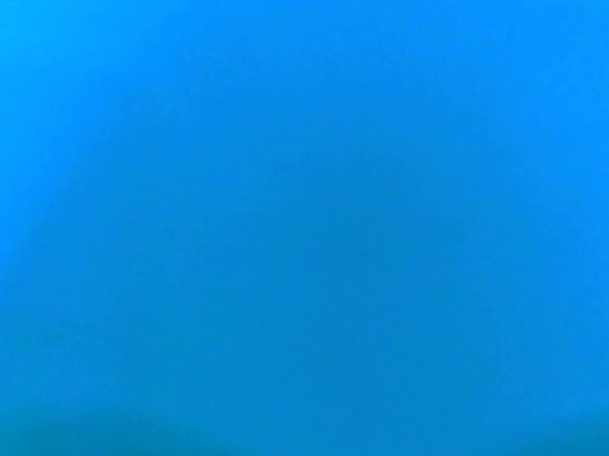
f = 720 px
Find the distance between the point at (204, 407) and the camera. 0.088 m
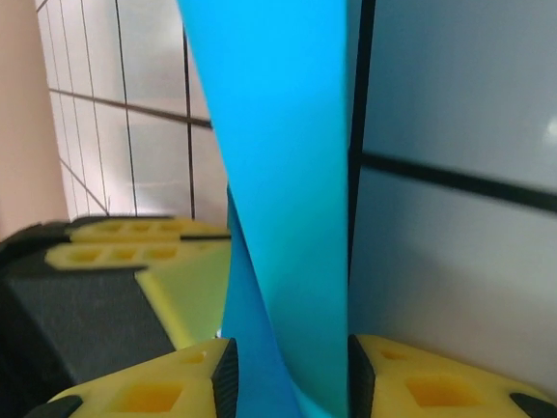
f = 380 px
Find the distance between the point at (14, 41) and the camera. 0.557 m
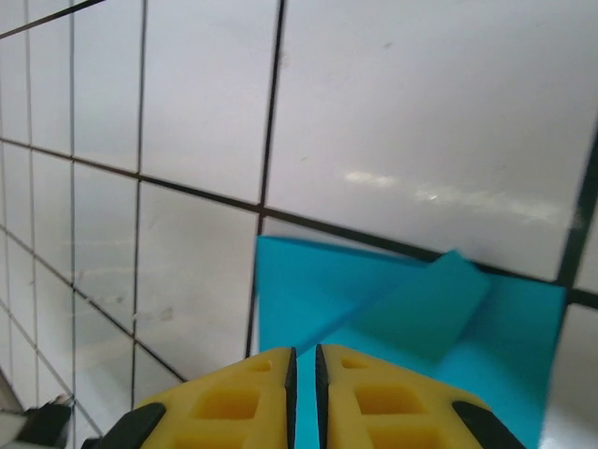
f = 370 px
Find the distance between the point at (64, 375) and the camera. 0.323 m
